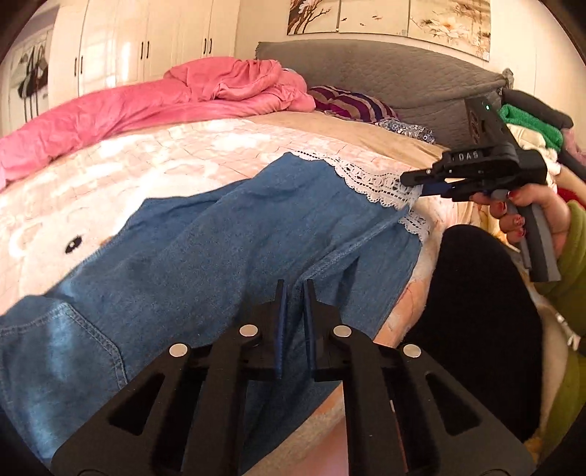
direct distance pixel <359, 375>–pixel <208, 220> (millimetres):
157
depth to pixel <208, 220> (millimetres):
174
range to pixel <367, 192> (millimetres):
276
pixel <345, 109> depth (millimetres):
1032
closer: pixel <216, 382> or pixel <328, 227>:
pixel <216, 382>
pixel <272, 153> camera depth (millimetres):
404
